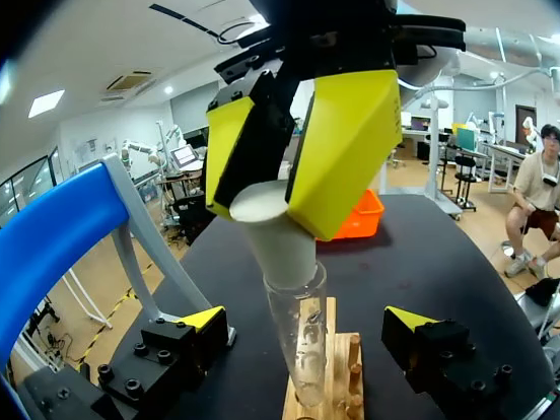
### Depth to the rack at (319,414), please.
approx. 13.3 centimeters

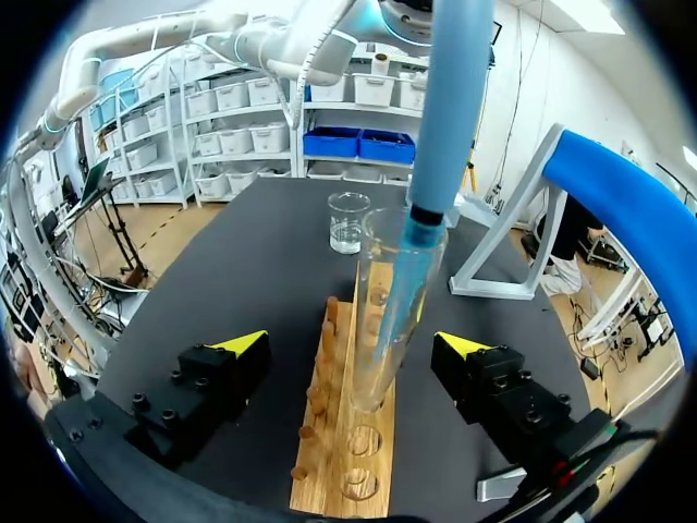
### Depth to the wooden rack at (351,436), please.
approx. 15.0 centimeters

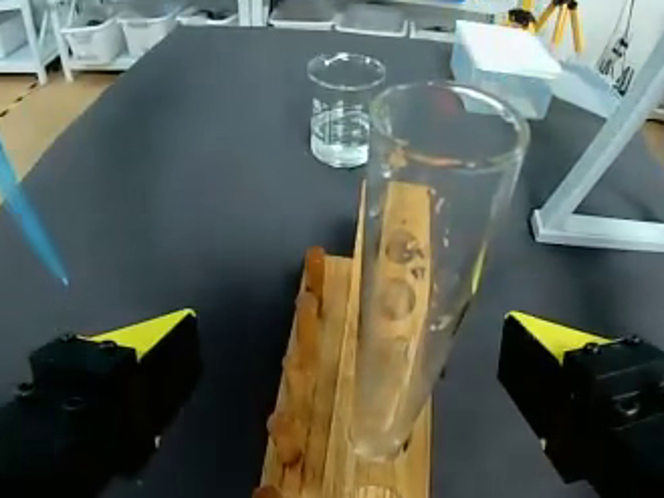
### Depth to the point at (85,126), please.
approx. 40.1 centimeters

